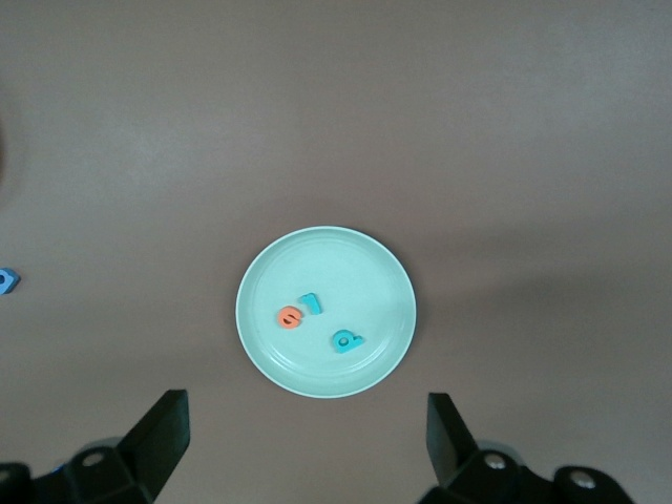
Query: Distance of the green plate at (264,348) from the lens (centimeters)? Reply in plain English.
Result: Seen from the camera, the green plate at (264,348) lies at a depth of 47.2 cm.
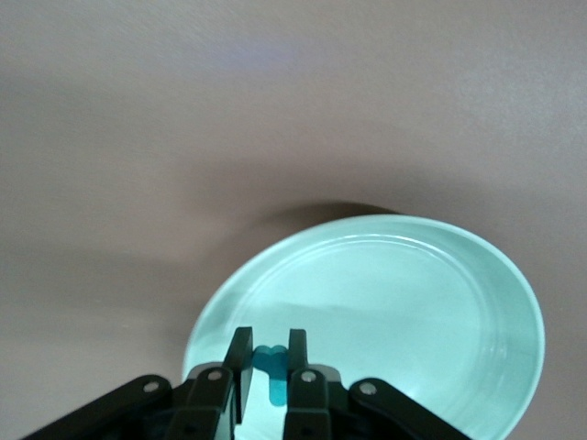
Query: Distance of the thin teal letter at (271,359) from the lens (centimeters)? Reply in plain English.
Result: Seen from the camera, the thin teal letter at (271,359) lies at a depth of 13.9 cm.
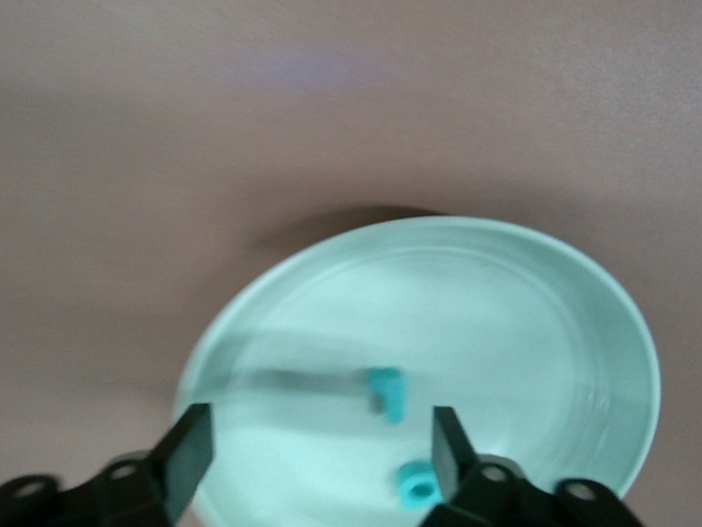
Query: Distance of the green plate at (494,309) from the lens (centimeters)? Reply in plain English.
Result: Seen from the camera, the green plate at (494,309) lies at a depth of 17.9 cm.
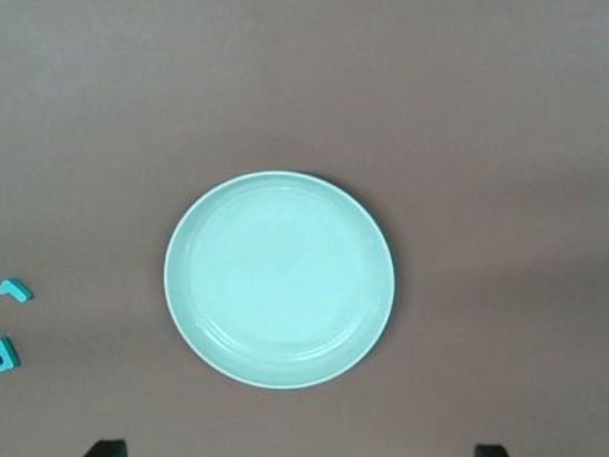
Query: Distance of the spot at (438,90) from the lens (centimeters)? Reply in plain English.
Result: Seen from the camera, the spot at (438,90) lies at a depth of 48.1 cm.
